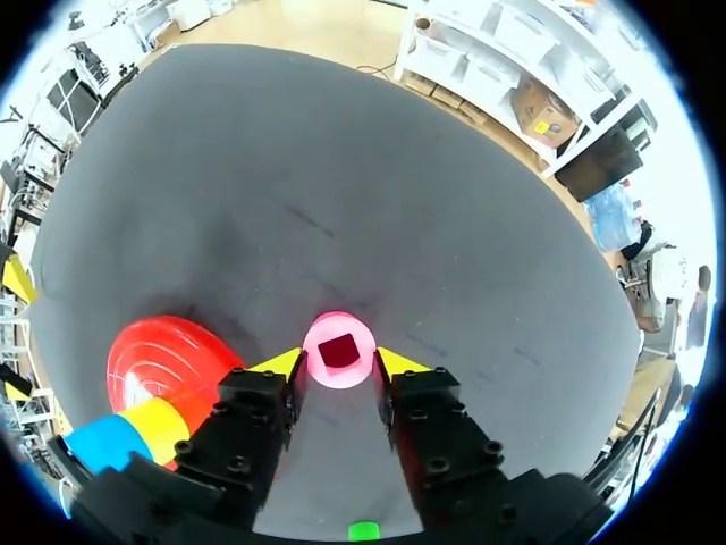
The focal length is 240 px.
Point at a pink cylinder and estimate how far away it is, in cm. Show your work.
Location: (338, 363)
Edge pixels: (303, 343), (372, 356)
Size in the image = √((372 − 303)² + (356 − 343)²) = 70 px
True size ≈ 3.1 cm
Distance = focal length × true size ÷ size in the image = 240 × 3.1 ÷ 70 = 10.6 cm
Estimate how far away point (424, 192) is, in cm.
17.2
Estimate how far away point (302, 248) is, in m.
0.16
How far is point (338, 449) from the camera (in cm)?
13.7
